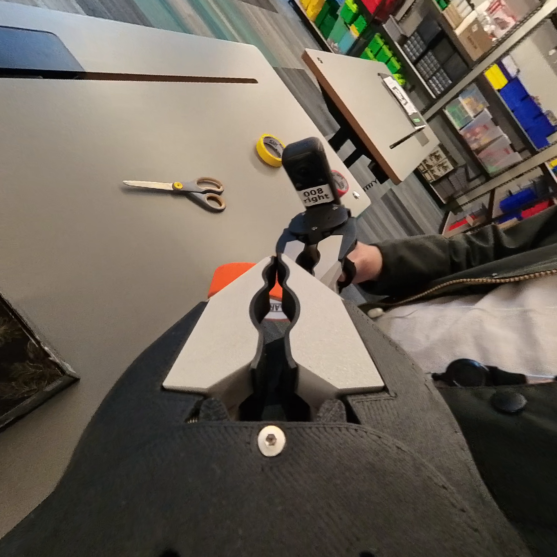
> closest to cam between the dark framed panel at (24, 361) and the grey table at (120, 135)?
Closer: the dark framed panel
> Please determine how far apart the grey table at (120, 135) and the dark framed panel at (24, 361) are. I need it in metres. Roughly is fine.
I'd say 0.45 metres.
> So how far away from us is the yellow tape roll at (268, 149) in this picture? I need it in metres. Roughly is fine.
The yellow tape roll at (268, 149) sits about 0.71 metres away.
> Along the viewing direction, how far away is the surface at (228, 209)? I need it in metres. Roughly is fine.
Roughly 0.55 metres.
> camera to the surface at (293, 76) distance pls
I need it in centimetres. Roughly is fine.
Its depth is about 267 centimetres.
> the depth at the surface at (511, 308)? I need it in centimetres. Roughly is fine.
Estimated at 27 centimetres.
